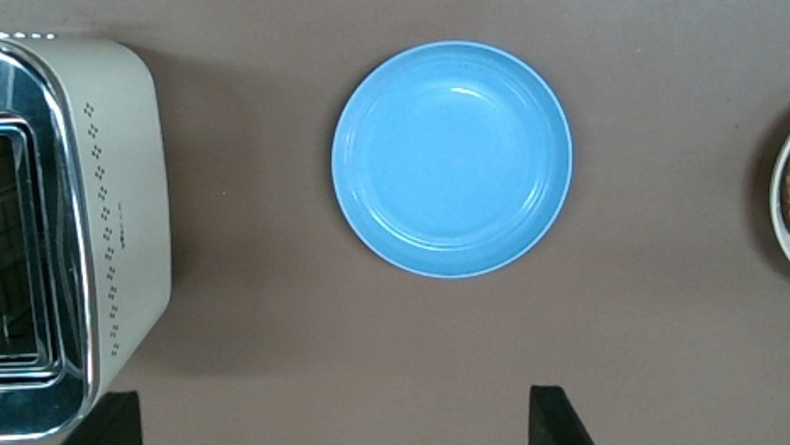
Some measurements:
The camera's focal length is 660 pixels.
Input: How big is the sideways gap from the hand to the blue plate seen at x=452, y=139, and which way? A rough figure will do. Reply in plain English.
Output: Relative to the jaws, the side-to-side position of the blue plate seen at x=452, y=139 is 7 cm to the right.
Input: Identify whether the toaster seen at x=31, y=131 is left or right of the gripper in the image. Reply in plain English.
Output: Compared with the jaws, the toaster seen at x=31, y=131 is off to the left.
Input: How far must you still advance to be level with the toaster seen at x=31, y=131? A rough figure will do. Reply in plain English.
Output: The remaining forward travel before the fingers are even with the toaster seen at x=31, y=131 is 21 cm.
Input: Given the gripper's current pointing direction, how far ahead of the fingertips is the blue plate seen at x=452, y=139? A rough figure will do. Reply in plain English.
Output: Only counting the approach direction, the blue plate seen at x=452, y=139 is forward of the fingertip plane by 39 cm.
